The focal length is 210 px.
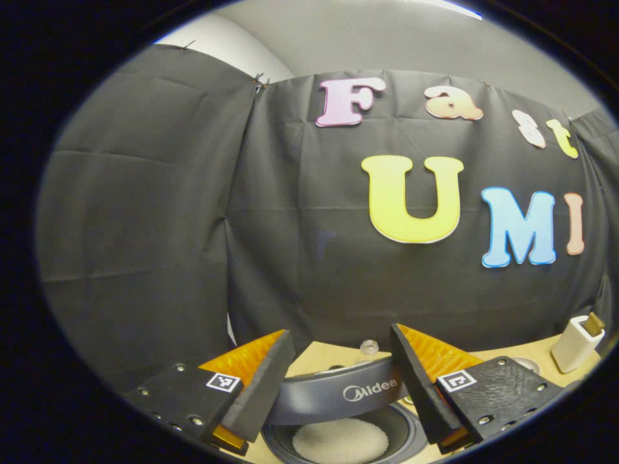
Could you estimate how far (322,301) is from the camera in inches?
25.87

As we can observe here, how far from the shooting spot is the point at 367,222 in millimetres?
624

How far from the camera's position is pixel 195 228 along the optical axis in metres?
0.70

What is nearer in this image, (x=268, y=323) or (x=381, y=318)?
(x=381, y=318)

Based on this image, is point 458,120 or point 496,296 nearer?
point 496,296

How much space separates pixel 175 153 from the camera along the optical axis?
1.977ft

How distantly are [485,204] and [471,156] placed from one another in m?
0.21

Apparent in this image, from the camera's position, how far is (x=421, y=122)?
59.0cm

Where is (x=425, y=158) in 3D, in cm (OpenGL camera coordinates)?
(38.3, 29.0, -57.6)

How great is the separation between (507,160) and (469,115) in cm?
26.7

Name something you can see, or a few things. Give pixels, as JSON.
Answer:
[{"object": "chopstick holder", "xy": [576, 345]}]

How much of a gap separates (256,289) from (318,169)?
21.87 inches

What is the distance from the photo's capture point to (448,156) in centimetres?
54.6

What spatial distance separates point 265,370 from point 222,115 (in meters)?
1.06

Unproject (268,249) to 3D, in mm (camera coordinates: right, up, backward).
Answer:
(-149, -69, -733)

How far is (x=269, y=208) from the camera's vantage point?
749mm

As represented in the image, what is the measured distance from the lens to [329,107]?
29.09 inches
